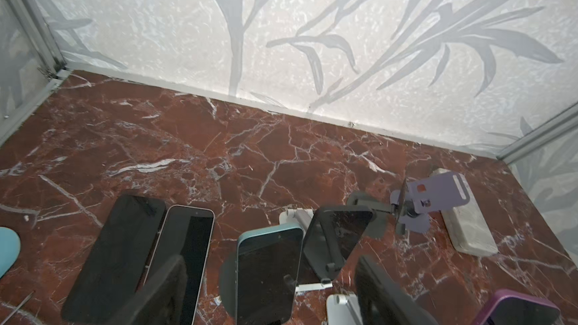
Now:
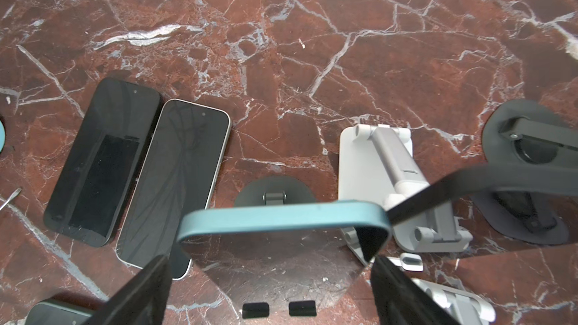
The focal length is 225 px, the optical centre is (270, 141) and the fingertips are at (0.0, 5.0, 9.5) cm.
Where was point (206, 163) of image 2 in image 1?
[200, 247]
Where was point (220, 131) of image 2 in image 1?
[209, 222]
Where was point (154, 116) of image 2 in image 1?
[161, 218]
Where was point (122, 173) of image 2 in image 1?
[136, 262]
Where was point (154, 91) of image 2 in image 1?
[160, 201]
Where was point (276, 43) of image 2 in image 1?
[236, 168]
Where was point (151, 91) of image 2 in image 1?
[158, 201]
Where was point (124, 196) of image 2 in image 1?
[137, 281]
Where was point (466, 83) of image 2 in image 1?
[334, 184]
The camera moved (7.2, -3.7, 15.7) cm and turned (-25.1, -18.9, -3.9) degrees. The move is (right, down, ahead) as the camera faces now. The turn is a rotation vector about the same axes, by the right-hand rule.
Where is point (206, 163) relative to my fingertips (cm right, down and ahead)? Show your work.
Same point in image 1: (200, 247)
Lens distortion: small
With the camera's turn undone = (200, 247) rotated by (25.1, 18.9, 3.9) degrees = (277, 137)
Disparity in x = 277 − 206 = 71 px
Pixels from centre = 277 − 270 = 7 px
Depth = (focal length × move right − pixels from centre × move ahead) / disparity = (225 × 7.2 − 7 × 15.7) / 71 = (1620 − 109.9) / 71 = 1510.1 / 71 = 21.3 cm
Right of the camera = (x − centre x) × depth / focal length = (206 − 270) × 21.3 / 225 = -6.1 cm
Down from the camera = (y − centre y) × depth / focal length = (163 − 141) × 21.3 / 225 = 2.1 cm
From the fingertips = (right, down, depth) − fingertips = (-6.1, 2.1, 21.3) − (0.0, 5.0, 9.5) = (-6.1, -2.9, 11.8) cm
Would the fingertips close on that exact spot? no
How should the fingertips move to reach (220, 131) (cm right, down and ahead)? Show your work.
Same point in image 1: (209, 222)
Lens distortion: small
With the camera's turn undone = (209, 222) rotated by (25.1, 18.9, 3.9) degrees = (285, 117)
Disparity in x = 285 − 220 = 65 px
Pixels from centre = 285 − 270 = 15 px
Depth = (focal length × move right − pixels from centre × move ahead) / disparity = (225 × 7.2 − 15 × 15.7) / 65 = (1620 − 235.5) / 65 = 1384.5 / 65 = 21.3 cm
Right of the camera = (x − centre x) × depth / focal length = (220 − 270) × 21.3 / 225 = -4.7 cm
Down from the camera = (y − centre y) × depth / focal length = (131 − 141) × 21.3 / 225 = -0.9 cm
From the fingertips = (right, down, depth) − fingertips = (-4.7, -0.9, 21.3) − (0.0, 5.0, 9.5) = (-4.7, -5.9, 11.8) cm
Would the fingertips close on that exact spot? no
